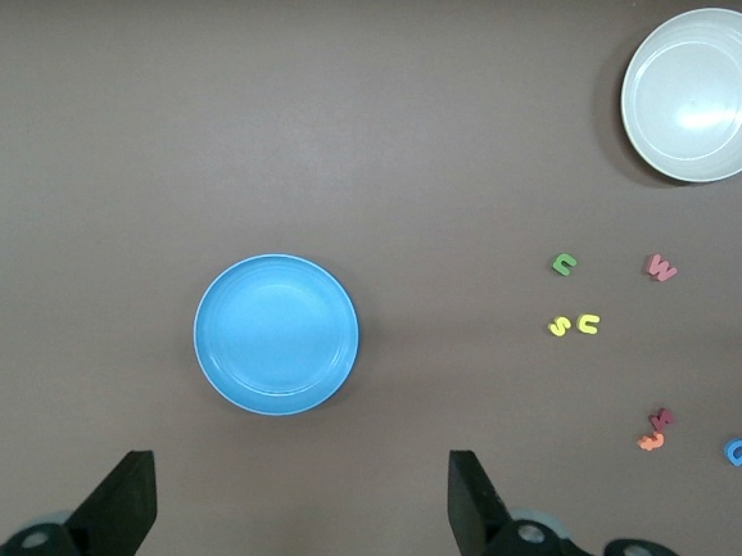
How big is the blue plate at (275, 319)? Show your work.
True span ≈ 19.7 cm
Edges: (194, 334), (357, 334)
Span in the image = 357 − 194 = 163 px
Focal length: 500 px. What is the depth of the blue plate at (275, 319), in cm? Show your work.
Depth = focal length × true span ÷ span in the image = 500 × 19.7 ÷ 163 = 60.4 cm
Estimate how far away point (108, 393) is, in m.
0.63
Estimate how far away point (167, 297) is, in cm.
61.8
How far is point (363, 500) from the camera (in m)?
0.65
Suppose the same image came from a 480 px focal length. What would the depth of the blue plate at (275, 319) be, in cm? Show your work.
Depth = focal length × true span ÷ span in the image = 480 × 19.7 ÷ 163 = 58.0 cm
